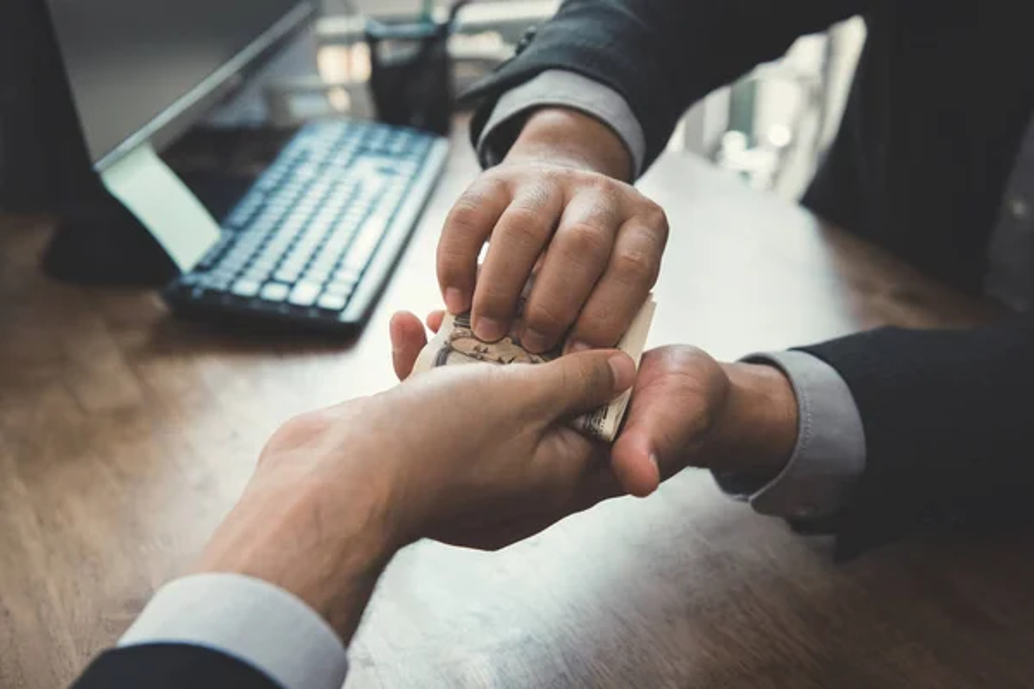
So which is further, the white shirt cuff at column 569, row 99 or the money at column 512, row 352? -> The white shirt cuff sits farther back.
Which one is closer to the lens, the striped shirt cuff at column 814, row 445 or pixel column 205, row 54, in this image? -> The striped shirt cuff at column 814, row 445 is nearer.
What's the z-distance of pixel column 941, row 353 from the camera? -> About 82.9cm.
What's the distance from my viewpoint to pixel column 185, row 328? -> About 96.2cm from the camera.
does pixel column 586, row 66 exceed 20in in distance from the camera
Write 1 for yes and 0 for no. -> 1
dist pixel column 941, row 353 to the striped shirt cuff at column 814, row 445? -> Looks like 10.2cm.
